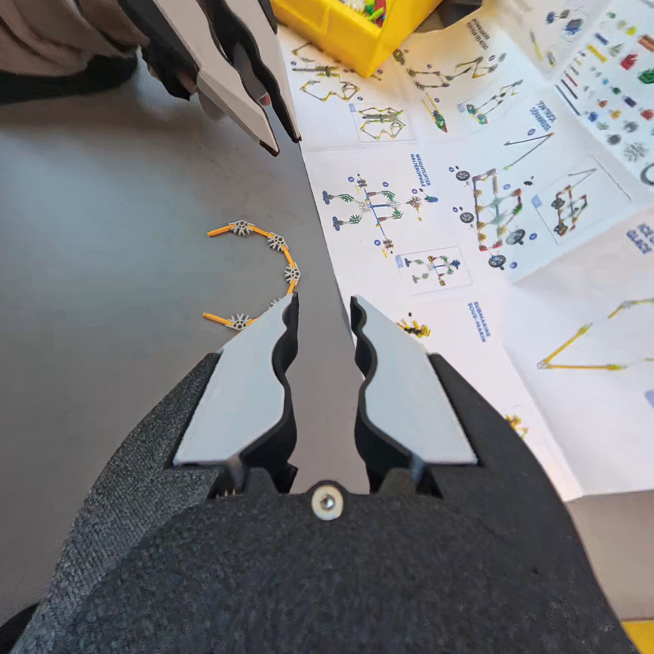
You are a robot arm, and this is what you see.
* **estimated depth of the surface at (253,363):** 3.6 in
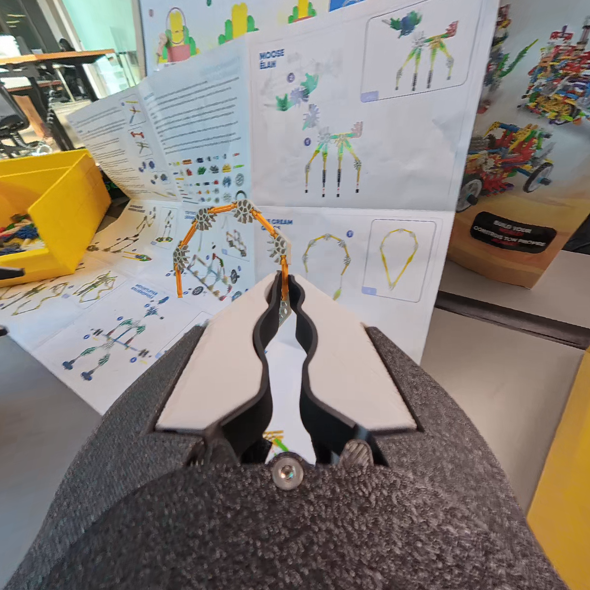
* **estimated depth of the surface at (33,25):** 175.7 in
